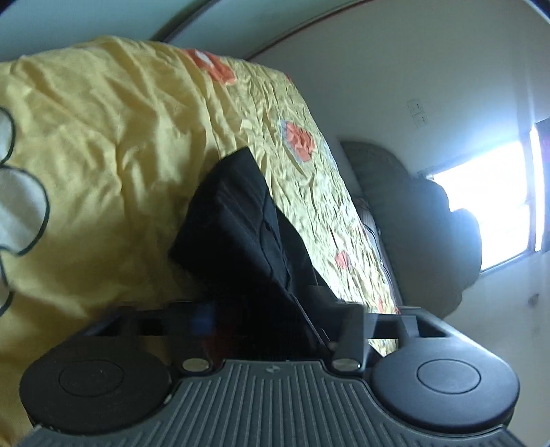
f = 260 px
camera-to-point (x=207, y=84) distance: 24 cm
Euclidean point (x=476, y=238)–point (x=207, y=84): 203 cm
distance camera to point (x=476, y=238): 147 cm
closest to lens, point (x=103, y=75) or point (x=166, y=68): point (x=103, y=75)
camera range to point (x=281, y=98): 49 cm
